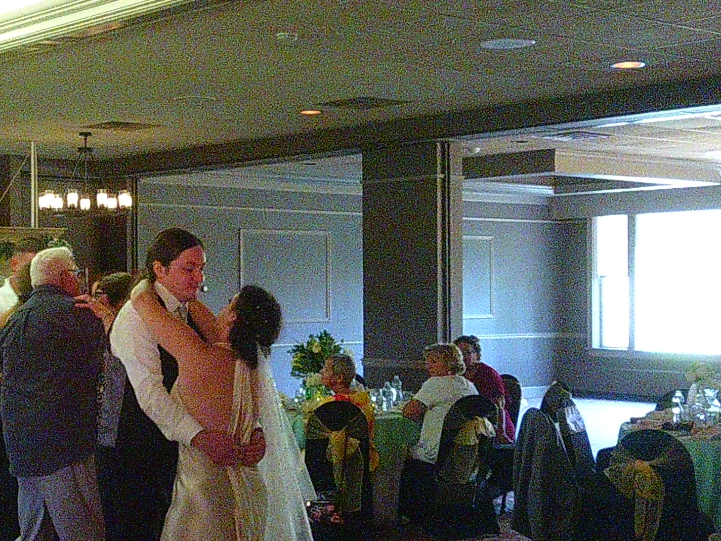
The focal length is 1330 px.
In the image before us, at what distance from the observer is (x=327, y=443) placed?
788 cm

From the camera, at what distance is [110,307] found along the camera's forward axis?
18.1 feet

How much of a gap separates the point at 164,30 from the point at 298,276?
11.0 metres

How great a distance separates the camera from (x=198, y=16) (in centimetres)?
761

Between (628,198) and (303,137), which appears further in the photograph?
(628,198)

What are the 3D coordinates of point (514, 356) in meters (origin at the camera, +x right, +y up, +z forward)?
(2.39, -1.36, 21.51)

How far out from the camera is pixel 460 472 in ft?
26.4

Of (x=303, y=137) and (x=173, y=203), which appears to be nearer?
(x=303, y=137)

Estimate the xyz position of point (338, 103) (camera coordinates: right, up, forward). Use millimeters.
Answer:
(-201, 1418, 11477)

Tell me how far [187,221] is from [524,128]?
6.45 metres

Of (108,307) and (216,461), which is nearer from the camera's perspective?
(216,461)

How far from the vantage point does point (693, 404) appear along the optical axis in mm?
7442

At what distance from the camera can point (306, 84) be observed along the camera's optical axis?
33.9 feet

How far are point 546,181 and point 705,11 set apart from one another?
1303 centimetres

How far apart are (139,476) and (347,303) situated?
608 inches

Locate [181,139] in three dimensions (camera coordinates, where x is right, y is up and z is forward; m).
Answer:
(-1.89, 1.38, 14.01)

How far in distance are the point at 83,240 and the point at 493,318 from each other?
724 centimetres

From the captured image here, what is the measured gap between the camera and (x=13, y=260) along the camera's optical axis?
20.9 feet

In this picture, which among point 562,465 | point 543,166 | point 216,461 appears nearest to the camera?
point 216,461

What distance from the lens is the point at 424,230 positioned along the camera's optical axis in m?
12.6

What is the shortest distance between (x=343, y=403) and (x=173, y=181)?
9683 mm

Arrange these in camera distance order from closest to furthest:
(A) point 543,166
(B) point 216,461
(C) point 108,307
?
(B) point 216,461, (C) point 108,307, (A) point 543,166

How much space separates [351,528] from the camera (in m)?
7.90
